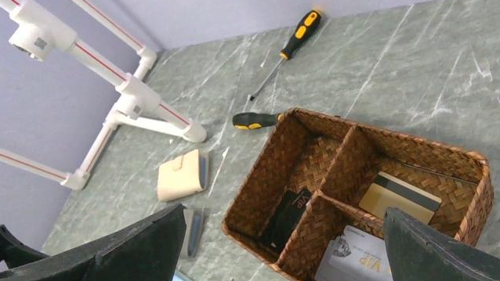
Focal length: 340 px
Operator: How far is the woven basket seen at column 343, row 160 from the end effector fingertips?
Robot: 25.9 centimetres
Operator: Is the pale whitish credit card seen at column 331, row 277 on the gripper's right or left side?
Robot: right
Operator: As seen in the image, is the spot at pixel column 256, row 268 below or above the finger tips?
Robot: below
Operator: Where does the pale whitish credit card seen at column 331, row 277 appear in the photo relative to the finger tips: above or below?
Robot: below
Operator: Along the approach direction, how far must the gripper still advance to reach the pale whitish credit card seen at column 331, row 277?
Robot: 8.4 centimetres
